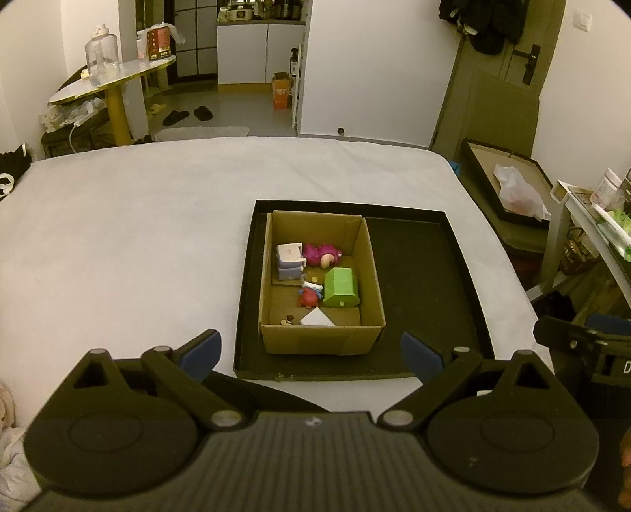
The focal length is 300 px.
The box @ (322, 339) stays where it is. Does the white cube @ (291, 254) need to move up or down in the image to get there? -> down
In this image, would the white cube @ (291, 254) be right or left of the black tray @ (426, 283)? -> left
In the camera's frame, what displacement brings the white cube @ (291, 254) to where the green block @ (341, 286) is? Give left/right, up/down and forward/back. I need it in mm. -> 72 mm right, 46 mm down, 28 mm back
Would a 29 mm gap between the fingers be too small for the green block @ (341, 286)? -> yes
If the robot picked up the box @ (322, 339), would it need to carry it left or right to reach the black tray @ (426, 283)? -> right
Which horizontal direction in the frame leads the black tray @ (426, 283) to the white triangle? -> left
